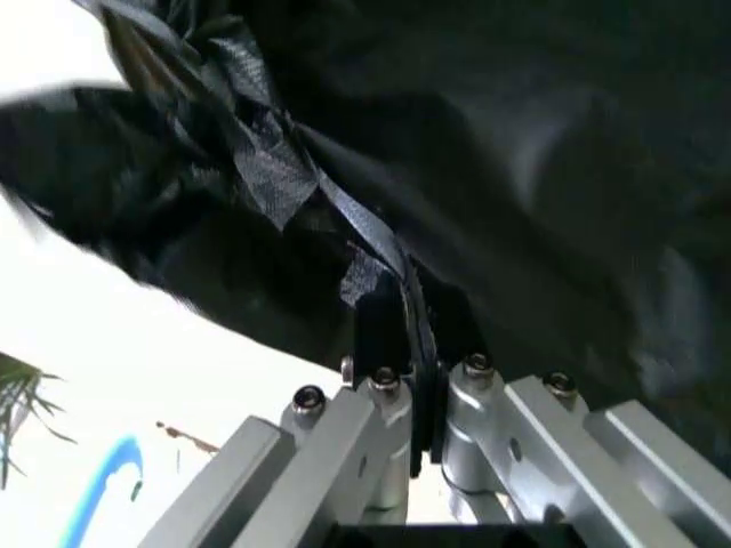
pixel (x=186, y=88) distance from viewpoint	6.9 in
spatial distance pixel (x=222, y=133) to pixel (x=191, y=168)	1.0 in
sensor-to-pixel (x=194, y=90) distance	6.8 in
